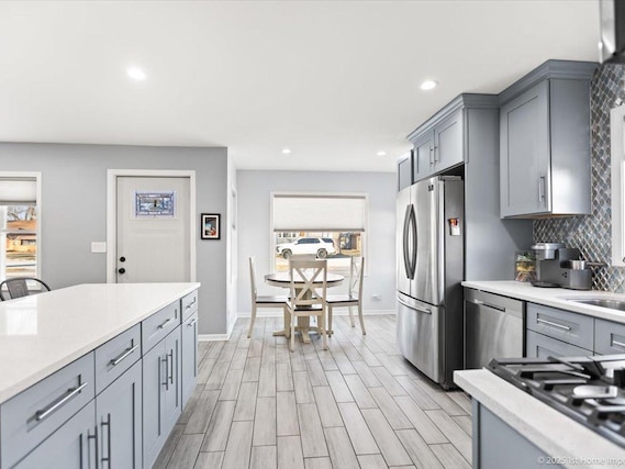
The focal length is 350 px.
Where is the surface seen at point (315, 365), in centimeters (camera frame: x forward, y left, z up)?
(350, -3, -130)

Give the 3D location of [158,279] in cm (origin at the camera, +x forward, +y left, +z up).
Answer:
(446, 198, -57)

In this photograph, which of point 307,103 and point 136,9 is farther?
point 307,103

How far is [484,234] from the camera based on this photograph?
295 centimetres

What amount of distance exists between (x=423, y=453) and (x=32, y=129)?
185 inches

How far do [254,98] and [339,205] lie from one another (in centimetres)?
326

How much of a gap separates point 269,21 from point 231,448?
8.13 feet

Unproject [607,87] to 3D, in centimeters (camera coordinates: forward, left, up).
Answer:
(243, -199, 99)

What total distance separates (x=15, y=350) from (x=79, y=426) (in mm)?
310

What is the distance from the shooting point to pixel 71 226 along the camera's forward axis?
14.1 ft

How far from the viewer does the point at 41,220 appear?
4261 mm

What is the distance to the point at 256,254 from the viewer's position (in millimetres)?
5797

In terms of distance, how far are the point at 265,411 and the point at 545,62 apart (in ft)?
10.3

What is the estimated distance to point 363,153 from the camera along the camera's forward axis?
4801 mm

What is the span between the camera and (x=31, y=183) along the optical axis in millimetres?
4337

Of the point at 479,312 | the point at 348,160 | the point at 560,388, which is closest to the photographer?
the point at 560,388

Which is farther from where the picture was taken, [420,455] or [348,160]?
[348,160]

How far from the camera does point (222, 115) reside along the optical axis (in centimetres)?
338

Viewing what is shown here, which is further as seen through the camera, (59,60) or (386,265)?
(386,265)

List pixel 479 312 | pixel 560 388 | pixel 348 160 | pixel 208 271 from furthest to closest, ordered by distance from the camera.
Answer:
pixel 348 160
pixel 208 271
pixel 479 312
pixel 560 388

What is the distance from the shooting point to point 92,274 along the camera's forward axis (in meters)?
4.33

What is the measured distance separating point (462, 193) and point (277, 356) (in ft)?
8.03

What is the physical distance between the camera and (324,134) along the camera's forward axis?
3.98 m
